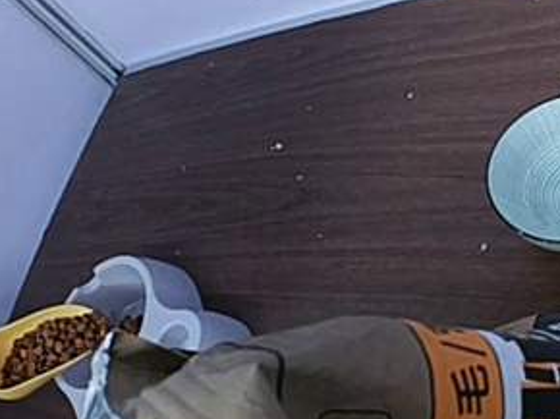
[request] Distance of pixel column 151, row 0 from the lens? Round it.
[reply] The camera depth at pixel column 151, row 0 is 82 cm.
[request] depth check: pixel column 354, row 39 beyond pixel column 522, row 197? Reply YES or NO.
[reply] YES.
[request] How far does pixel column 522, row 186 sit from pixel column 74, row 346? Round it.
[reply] From pixel column 74, row 346 to pixel column 522, row 186 it is 36 cm.
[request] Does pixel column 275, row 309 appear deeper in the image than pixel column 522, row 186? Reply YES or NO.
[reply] YES.
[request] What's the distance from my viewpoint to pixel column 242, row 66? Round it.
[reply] Measured from the camera, pixel column 242, row 66 is 76 cm away.
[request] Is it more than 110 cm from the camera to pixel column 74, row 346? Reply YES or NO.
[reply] NO.
